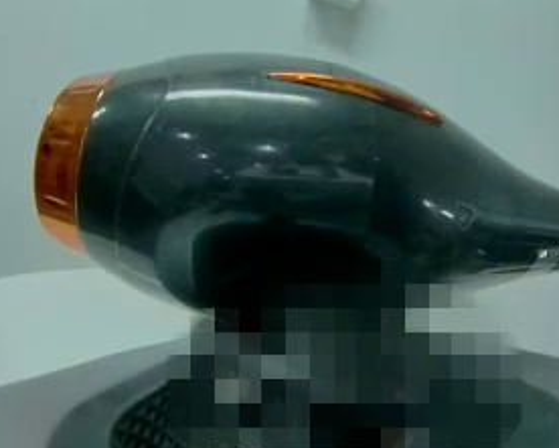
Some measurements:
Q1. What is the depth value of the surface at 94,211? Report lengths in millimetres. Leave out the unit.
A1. 84

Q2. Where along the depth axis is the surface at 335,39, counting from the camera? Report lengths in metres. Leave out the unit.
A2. 0.472

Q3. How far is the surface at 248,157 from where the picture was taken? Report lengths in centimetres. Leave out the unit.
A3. 7.5

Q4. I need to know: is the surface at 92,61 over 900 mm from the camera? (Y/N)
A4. N

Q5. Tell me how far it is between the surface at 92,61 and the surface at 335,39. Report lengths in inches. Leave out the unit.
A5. 17.6

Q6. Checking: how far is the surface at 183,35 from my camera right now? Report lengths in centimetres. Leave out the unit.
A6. 46.8

